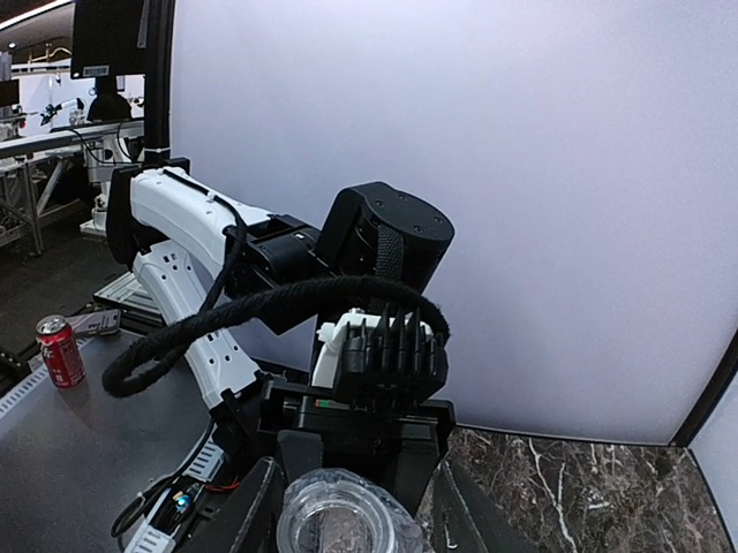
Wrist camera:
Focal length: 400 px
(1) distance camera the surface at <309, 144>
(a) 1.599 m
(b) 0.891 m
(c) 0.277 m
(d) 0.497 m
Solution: d
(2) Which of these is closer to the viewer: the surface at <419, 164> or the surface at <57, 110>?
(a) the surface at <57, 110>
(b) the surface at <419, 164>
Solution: b
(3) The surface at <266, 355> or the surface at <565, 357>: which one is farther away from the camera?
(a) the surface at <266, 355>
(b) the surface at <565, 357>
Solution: a
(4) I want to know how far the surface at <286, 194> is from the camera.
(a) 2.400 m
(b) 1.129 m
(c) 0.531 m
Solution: c
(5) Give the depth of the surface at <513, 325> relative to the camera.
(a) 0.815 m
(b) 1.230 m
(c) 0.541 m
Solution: c
